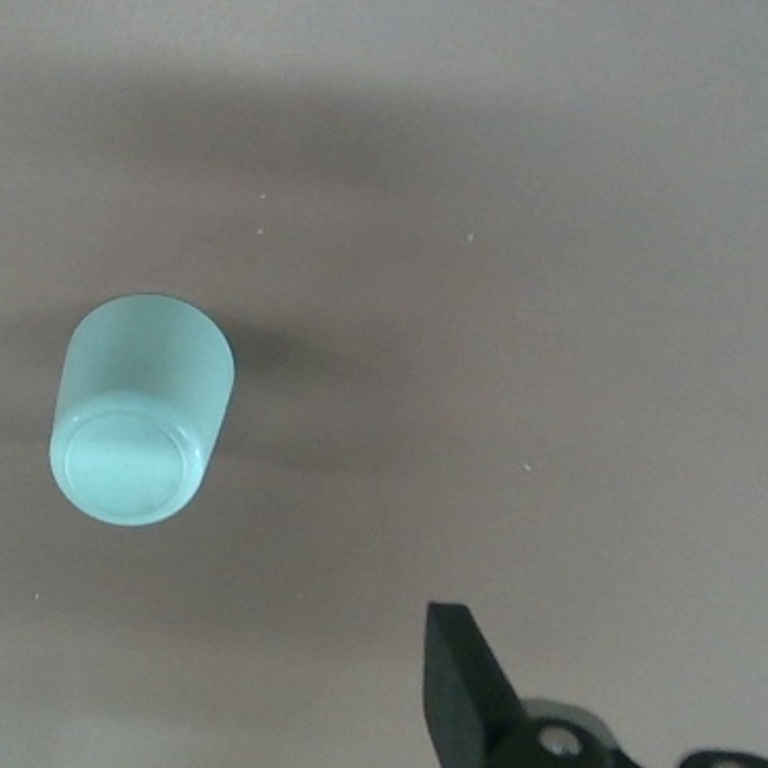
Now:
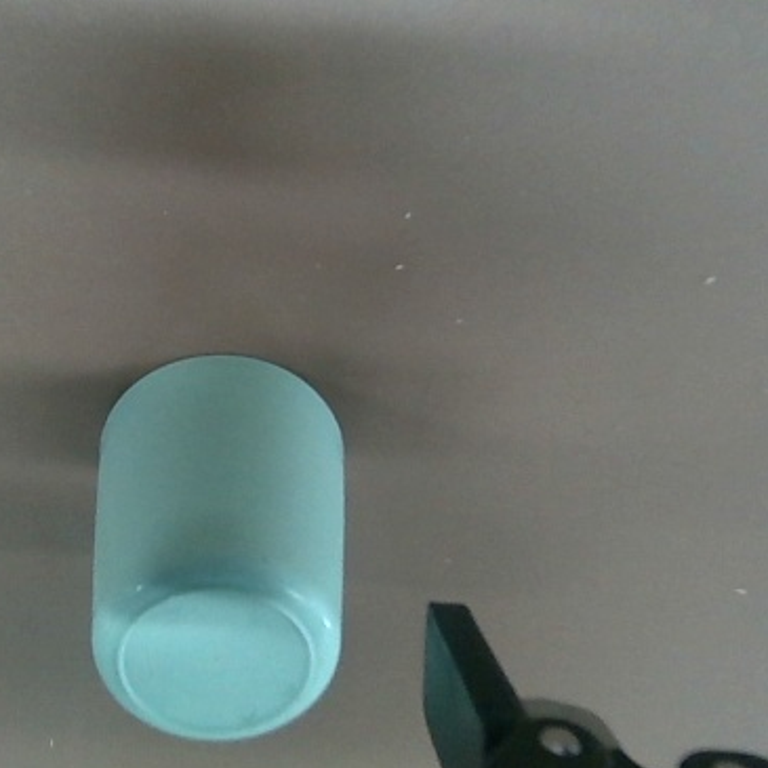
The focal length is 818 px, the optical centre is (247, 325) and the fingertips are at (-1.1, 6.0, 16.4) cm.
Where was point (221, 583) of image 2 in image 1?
[132, 411]
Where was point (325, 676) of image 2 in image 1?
[198, 482]
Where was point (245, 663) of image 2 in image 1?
[146, 469]
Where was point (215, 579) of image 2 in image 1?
[129, 409]
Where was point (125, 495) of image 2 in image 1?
[76, 372]
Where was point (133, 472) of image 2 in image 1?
[83, 359]
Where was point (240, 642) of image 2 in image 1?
[143, 453]
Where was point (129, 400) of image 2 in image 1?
[88, 320]
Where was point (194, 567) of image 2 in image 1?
[114, 403]
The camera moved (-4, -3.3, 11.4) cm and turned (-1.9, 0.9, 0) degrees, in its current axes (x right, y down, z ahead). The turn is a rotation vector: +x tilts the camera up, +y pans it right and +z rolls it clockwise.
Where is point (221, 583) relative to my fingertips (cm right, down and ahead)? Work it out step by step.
Match in image 1: (132, 411)
Lens distortion: small
With the camera's turn undone = (132, 411) rotated by (1.9, -0.9, 0) degrees = (119, 384)
Parallax in y = 384 - 583 = -199 px
Pixels from centre = 384 - 325 = 59 px
Depth = (focal length * move down - pixels from centre * move ahead) / parallax = (818 * (-3.3) - 59 * 11.4) / (-199) = (-2699.4 - 672.6) / (-199) = -3372 / (-199) = 16.9 cm
Right of the camera = (x - centre x) * depth / focal length = (221 - 247) * 16.9 / 818 = -0.5 cm
Down from the camera = (y - centre y) * depth / focal length = (583 - 325) * 16.9 / 818 = 5.3 cm
Offset = (right, down, depth) - fingertips = (-0.5, 5.3, 16.9) - (-1.1, 6.0, 16.4) = (0.6, -0.7, 0.5) cm
Between the fingers? maybe
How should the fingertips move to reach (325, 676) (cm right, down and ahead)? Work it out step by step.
Match in image 1: (198, 482)
Lens distortion: small
With the camera's turn undone = (198, 482) rotated by (1.9, -0.9, 0) degrees = (185, 454)
Parallax in y = 454 - 676 = -222 px
Pixels from centre = 454 - 325 = 129 px
Depth = (focal length * move down - pixels from centre * move ahead) / parallax = (818 * (-3.3) - 129 * 11.4) / (-222) = (-2699.4 - 1470.6) / (-222) = -4170 / (-222) = 18.8 cm
Right of the camera = (x - centre x) * depth / focal length = (325 - 247) * 18.8 / 818 = 1.8 cm
Down from the camera = (y - centre y) * depth / focal length = (676 - 325) * 18.8 / 818 = 8.1 cm
Offset = (right, down, depth) - fingertips = (1.8, 8.1, 18.8) - (-1.1, 6.0, 16.4) = (2.9, 2.1, 2.4) cm
Between the fingers? no
